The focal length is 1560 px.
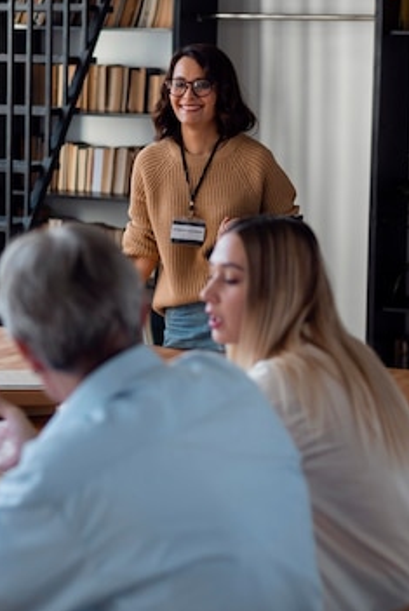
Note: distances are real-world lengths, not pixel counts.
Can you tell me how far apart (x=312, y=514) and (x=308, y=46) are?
5.48 meters

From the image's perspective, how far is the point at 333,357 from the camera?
8.71ft

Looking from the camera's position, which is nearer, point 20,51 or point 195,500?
point 195,500

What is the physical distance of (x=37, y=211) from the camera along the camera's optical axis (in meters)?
7.12

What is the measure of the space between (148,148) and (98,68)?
10.2 feet

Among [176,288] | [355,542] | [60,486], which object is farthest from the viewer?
[176,288]

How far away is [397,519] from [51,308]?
2.74ft

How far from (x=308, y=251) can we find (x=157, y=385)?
0.71 m

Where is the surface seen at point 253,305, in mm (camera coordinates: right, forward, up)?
(85, 2725, 0)

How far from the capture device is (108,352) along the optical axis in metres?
2.10

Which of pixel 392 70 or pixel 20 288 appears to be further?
pixel 392 70

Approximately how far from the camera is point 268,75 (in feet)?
26.0

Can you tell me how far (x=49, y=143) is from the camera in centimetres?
710

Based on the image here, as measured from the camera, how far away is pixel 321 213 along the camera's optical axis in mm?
7933

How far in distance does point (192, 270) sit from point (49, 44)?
7.64 feet

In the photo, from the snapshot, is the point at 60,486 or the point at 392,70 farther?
the point at 392,70

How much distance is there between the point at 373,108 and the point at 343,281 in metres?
0.98

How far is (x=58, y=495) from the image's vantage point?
6.48ft

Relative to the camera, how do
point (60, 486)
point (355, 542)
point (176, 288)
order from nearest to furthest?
point (60, 486), point (355, 542), point (176, 288)

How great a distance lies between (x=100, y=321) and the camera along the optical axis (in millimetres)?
2071

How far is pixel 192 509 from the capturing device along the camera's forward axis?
2011mm

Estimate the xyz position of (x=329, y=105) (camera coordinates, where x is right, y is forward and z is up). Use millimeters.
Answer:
(627, 7825, 1002)

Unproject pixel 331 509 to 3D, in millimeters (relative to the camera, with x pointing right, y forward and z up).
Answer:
(209, 2605, -336)
